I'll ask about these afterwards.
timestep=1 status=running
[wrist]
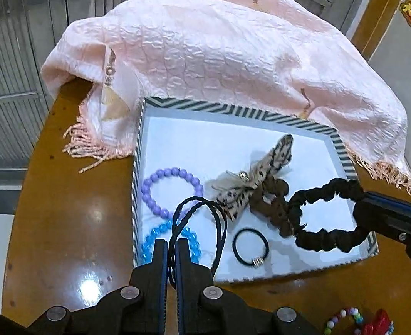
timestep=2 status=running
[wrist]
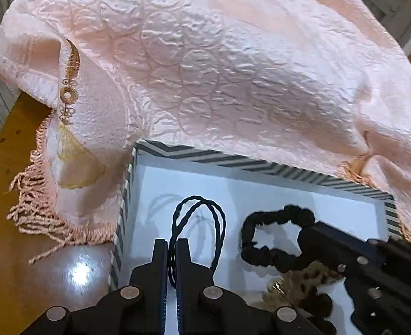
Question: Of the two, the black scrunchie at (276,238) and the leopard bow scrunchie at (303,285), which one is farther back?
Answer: the black scrunchie

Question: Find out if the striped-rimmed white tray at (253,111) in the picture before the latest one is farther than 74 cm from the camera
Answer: no

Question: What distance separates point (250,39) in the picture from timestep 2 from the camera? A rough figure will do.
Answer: 15 cm

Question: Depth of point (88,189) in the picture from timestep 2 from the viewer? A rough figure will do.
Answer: 14 cm

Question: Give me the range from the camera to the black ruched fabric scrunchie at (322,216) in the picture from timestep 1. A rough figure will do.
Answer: 31 cm

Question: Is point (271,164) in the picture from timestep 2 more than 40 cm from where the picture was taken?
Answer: no

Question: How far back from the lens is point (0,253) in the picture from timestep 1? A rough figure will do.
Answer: 75 cm

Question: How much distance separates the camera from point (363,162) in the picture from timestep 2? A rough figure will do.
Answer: 29 cm

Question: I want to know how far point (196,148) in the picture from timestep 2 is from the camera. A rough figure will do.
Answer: 17 cm

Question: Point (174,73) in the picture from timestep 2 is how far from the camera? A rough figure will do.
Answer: 17 cm

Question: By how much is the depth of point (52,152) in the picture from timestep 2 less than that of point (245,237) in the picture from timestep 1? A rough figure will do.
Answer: 10 cm

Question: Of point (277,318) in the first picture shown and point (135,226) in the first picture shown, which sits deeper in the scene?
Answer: point (135,226) in the first picture shown

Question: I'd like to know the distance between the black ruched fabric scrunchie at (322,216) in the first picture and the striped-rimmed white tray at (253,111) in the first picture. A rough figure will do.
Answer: 18 cm

